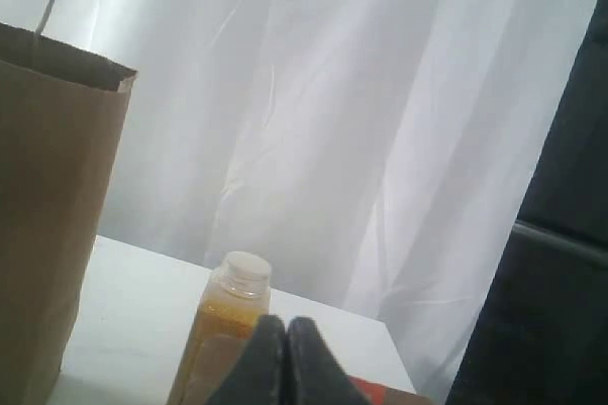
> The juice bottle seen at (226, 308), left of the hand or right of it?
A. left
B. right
A
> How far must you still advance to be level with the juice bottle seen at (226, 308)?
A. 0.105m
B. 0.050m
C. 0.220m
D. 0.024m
C
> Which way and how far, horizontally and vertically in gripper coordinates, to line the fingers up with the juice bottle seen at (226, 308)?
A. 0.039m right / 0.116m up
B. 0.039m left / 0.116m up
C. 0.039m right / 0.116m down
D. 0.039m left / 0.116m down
D
